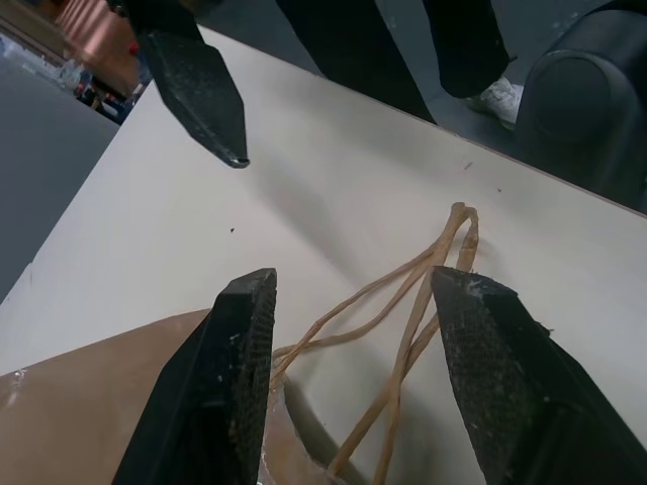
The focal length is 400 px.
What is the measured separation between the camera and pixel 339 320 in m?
0.19

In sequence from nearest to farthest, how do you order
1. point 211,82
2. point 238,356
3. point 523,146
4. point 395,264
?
point 238,356, point 211,82, point 395,264, point 523,146

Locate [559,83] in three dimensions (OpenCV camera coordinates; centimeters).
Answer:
(17.5, -11.8, 29.1)

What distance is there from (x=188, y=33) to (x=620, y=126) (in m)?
0.29

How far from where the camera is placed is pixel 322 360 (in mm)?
190

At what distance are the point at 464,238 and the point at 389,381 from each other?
0.07 m

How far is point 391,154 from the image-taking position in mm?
211

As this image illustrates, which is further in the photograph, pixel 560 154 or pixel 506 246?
pixel 560 154

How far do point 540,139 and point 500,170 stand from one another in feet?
0.63

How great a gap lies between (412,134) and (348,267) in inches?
3.00

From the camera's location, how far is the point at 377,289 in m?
0.18

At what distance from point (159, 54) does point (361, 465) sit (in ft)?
0.54

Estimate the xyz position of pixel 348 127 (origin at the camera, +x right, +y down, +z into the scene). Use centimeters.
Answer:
(1.6, -7.0, 24.3)

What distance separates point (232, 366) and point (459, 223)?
0.418ft

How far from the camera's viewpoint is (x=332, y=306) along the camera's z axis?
0.20 meters

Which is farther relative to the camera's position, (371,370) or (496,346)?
(371,370)

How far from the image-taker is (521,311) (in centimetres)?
7.3

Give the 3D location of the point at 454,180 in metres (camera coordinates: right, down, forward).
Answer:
(0.060, -0.028, 0.180)

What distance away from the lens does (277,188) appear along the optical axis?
26.7 centimetres

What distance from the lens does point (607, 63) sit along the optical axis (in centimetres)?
26.7

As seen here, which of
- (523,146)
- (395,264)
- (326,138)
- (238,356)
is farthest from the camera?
(523,146)

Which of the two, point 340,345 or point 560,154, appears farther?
point 560,154

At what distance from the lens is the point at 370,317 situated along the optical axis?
0.595 ft
